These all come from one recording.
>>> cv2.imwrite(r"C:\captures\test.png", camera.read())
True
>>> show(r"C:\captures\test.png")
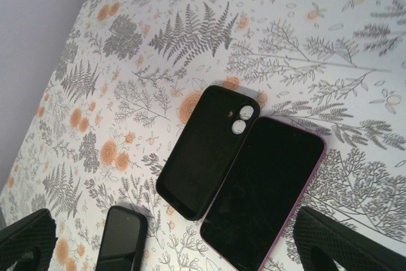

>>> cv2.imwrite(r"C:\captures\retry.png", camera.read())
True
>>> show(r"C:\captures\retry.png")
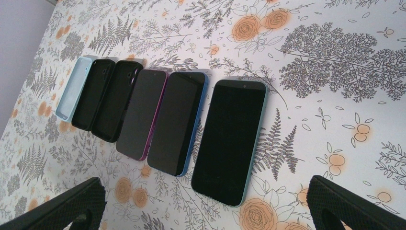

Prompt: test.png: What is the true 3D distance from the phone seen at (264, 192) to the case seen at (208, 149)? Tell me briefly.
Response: Estimated: 7.9 centimetres.

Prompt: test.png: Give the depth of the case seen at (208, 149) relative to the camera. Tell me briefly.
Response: The case seen at (208, 149) sits about 28.2 centimetres away.

